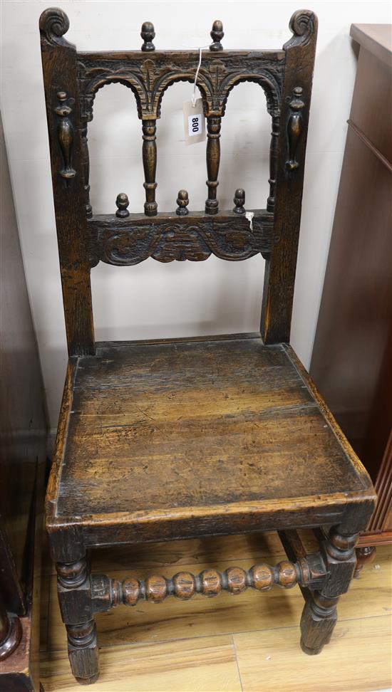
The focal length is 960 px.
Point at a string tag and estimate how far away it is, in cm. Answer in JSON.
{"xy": [194, 114], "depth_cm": 145.5}
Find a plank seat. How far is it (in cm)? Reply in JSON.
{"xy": [197, 433], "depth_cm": 143.7}
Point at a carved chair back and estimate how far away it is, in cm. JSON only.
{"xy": [176, 225], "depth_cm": 151.1}
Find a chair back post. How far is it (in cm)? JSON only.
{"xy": [68, 177], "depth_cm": 144.3}
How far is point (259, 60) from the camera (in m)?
1.423
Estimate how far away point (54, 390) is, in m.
1.908
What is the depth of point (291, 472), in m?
1.378
